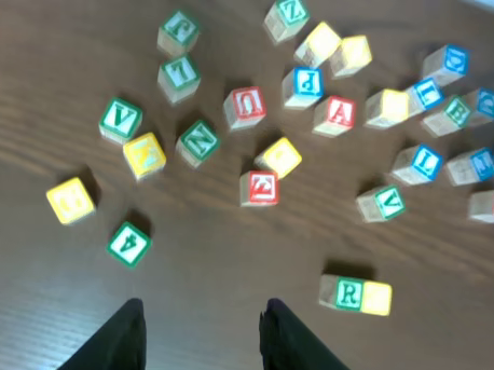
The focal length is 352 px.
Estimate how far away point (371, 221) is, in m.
0.374
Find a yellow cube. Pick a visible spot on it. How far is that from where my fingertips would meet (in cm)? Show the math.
Where the fingertips would meet: at (197, 318), depth ≈ 9.5 cm
Yellow cube: at (376, 299), depth ≈ 34.3 cm
Ahead = object depth − fingertip depth = 34.3 − 9.5 = 24.8 cm
Right of the fingertips ≈ 17.3 cm
Down from the fingertips ≈ 7.0 cm
Total distance = √(ahead² + right² + down²) = √(24.8² + 17.3² + 7.0²) = 31.0 cm
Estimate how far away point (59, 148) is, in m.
0.330
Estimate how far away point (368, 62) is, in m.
0.373
